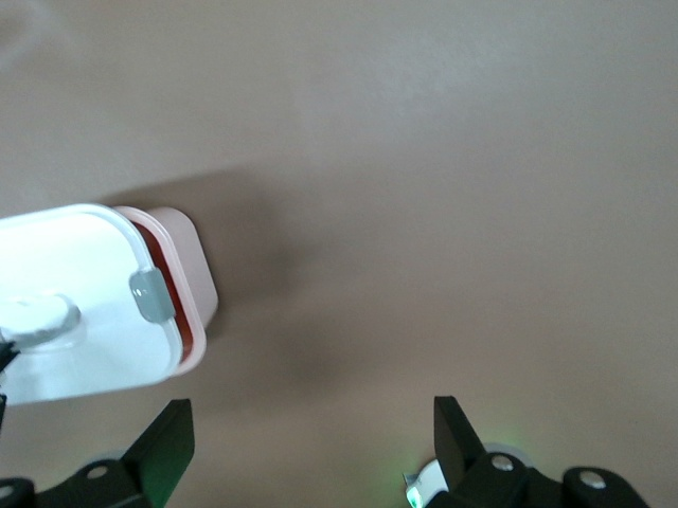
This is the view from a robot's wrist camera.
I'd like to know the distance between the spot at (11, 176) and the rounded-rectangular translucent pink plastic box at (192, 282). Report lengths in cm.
Approximately 36.8 cm.
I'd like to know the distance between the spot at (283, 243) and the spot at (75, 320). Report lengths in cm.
Approximately 29.6 cm.
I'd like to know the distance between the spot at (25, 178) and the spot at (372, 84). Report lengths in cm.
Approximately 55.4 cm.
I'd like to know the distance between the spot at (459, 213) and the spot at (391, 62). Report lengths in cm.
Approximately 23.2 cm.
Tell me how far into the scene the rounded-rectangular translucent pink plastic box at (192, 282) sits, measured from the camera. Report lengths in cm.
Roughly 54.5 cm.
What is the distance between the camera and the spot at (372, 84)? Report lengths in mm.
Approximately 561 mm.
